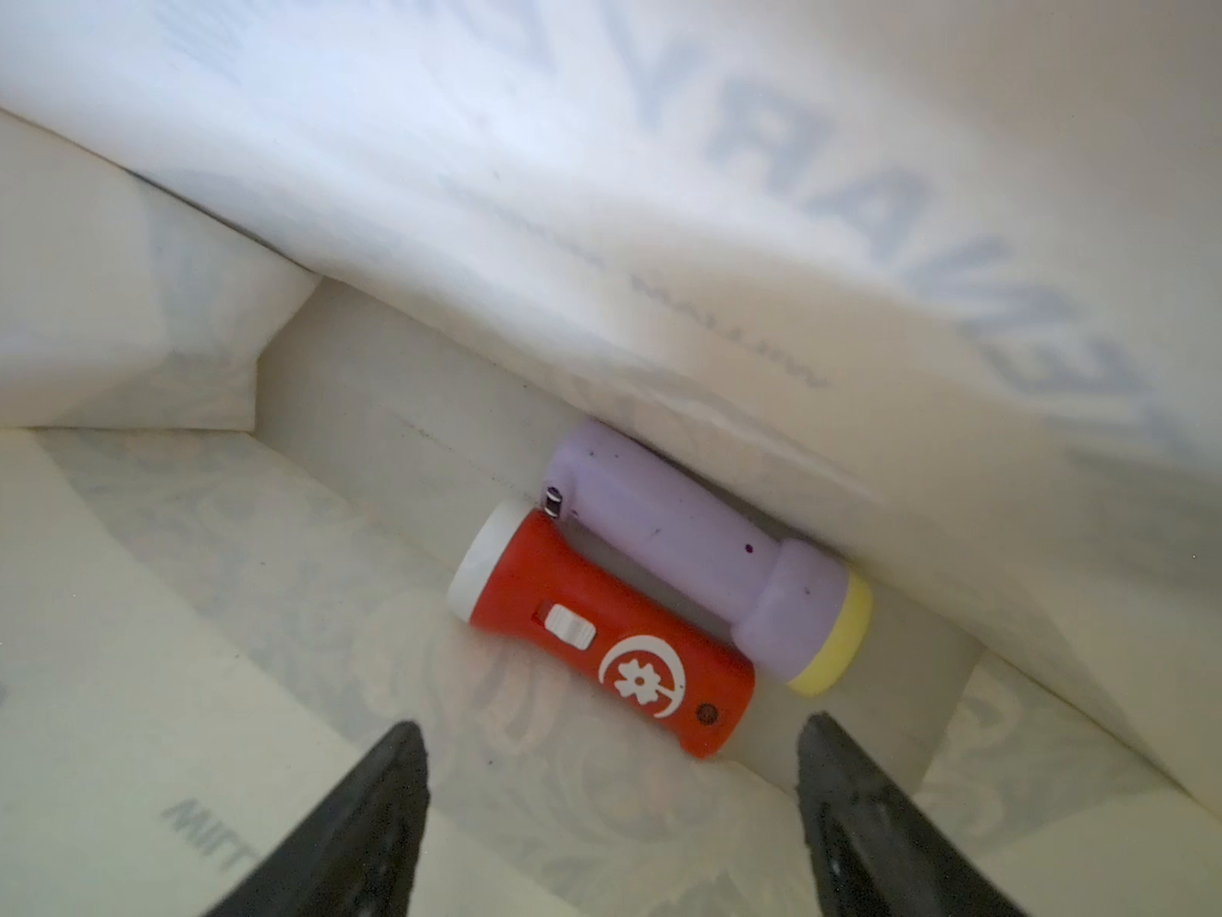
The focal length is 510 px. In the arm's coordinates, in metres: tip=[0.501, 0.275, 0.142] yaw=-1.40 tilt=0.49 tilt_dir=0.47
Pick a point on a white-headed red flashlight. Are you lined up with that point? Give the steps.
White-headed red flashlight: pixel (597, 641)
Where the gripper would land: (655, 602)
Gap right in the image ≈ -0.019 m
Gap up in the image ≈ -0.012 m
Image right, in the arm's axes = (cos(yaw), sin(yaw)) = (cos(-1.40), sin(-1.40)) = (0.170, -0.985)
Image up, in the arm's axes = (-sin(yaw), cos(yaw)) = (0.985, 0.170)
Move = gap right × image right + gap up × image up = -0.019 × (0.170, -0.985) + (-0.012) × (0.985, 0.170) = (-0.015, 0.017) m
Target = tip + move = (0.501, 0.275) + (-0.015, 0.017) = (0.486, 0.292) m
Distance to move = √((-0.015)² + 0.017²) = 0.023 m
Lined up (within 0.02 m)? 0.023 ≥ 0.02, so no
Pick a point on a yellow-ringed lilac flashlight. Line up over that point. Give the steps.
Yellow-ringed lilac flashlight: pixel (706, 557)
Where the gripper would land: (655, 602)
Gap right in the image ≈ 0.019 m
Gap up in the image ≈ 0.018 m
Image right, in the arm's axes = (cos(yaw), sin(yaw)) = (cos(-1.40), sin(-1.40)) = (0.170, -0.985)
Image up, in the arm's axes = (-sin(yaw), cos(yaw)) = (0.985, 0.170)
Move = gap right × image right + gap up × image up = 0.019 × (0.170, -0.985) + 0.018 × (0.985, 0.170) = (0.021, -0.016) m
Target = tip + move = (0.501, 0.275) + (0.021, -0.016) = (0.522, 0.259) m
Distance to move = √(0.021² + (-0.016)²) = 0.026 m
Lined up before moving (within 0.02 m)? 0.026 ≥ 0.02, so no
